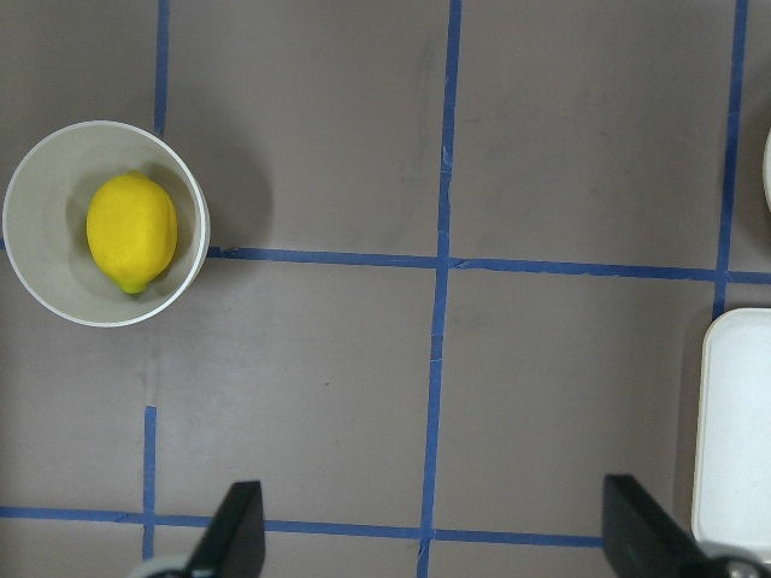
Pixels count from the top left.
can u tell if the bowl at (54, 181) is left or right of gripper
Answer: My answer: left.
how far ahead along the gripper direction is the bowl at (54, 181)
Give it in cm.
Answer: About 28.9 cm along the axis.
